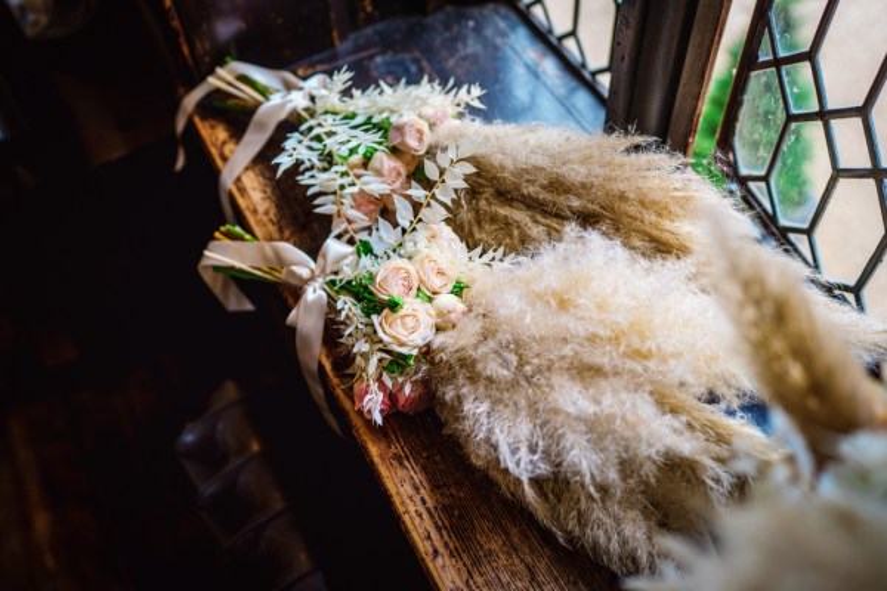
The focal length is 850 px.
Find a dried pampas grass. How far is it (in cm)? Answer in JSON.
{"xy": [597, 395], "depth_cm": 74.2}
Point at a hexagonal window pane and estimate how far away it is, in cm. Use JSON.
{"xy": [849, 229], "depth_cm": 83.7}
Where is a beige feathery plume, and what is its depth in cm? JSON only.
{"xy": [580, 188], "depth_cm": 87.0}
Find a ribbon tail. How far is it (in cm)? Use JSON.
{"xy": [311, 346], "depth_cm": 91.9}
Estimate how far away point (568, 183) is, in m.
0.875
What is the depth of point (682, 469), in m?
0.716
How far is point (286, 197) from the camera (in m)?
1.090
